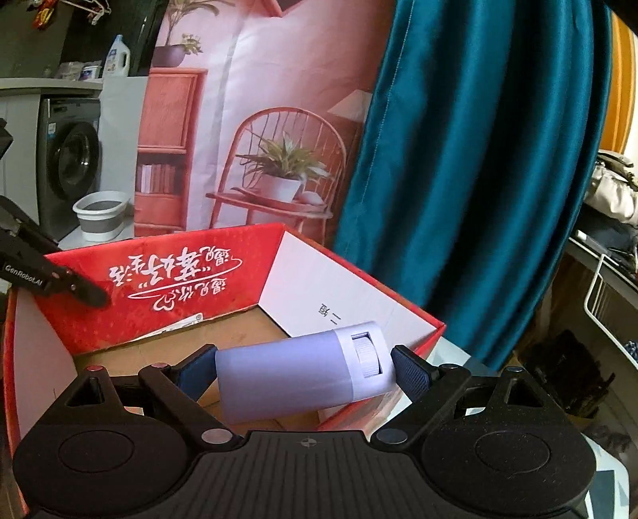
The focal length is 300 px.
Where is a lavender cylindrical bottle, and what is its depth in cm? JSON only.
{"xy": [302, 375], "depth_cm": 11.8}
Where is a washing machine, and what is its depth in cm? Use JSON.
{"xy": [67, 159], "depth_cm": 131.1}
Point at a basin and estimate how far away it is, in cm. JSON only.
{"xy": [101, 215], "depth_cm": 135.1}
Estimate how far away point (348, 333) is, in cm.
13.0
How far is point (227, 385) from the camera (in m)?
0.115
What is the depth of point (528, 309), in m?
0.508
